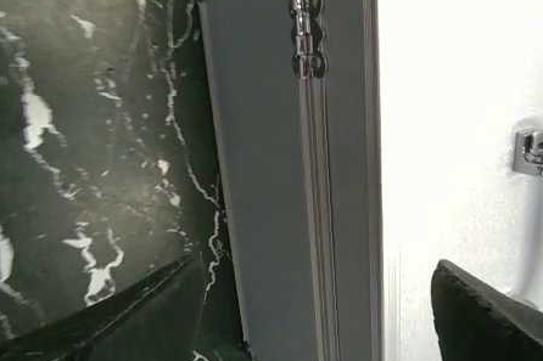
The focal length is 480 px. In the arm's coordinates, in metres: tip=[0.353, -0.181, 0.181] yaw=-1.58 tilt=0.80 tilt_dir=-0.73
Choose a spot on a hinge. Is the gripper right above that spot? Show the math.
Hinge: pixel (309, 62)
Spot straight below the gripper: (161, 168)
Error right in the image ≈ 0.022 m
Error up in the image ≈ 0.061 m
Image right, in the arm's axes = (cos(yaw), sin(yaw)) = (cos(-1.58), sin(-1.58)) = (-0.009, -1.000)
Image up, in the arm's axes = (-sin(yaw), cos(yaw)) = (1.000, -0.009)
Move = error right × image right + error up × image up = 0.022 × (-0.009, -1.000) + 0.061 × (1.000, -0.009) = (0.061, -0.023) m
Target = tip + move = (0.353, -0.181) + (0.061, -0.023) = (0.414, -0.204) m
Distance to move = √(0.061² + (-0.023)²) = 0.065 m
Lined up (within 0.02 m)? 0.065 ≥ 0.02, so no
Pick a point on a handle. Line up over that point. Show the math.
Handle: pixel (537, 147)
Spot straight below the gripper: (161, 168)
Error right in the image ≈ 0.104 m
Error up in the image ≈ 0.029 m
Image right, in the arm's axes = (cos(yaw), sin(yaw)) = (cos(-1.58), sin(-1.58)) = (-0.009, -1.000)
Image up, in the arm's axes = (-sin(yaw), cos(yaw)) = (1.000, -0.009)
Move = error right × image right + error up × image up = 0.104 × (-0.009, -1.000) + 0.029 × (1.000, -0.009) = (0.028, -0.104) m
Target = tip + move = (0.353, -0.181) + (0.028, -0.104) = (0.381, -0.285) m
Distance to move = √(0.028² + (-0.104)²) = 0.108 m
Already lined up (within 0.02 m)? 0.108 ≥ 0.02, so no
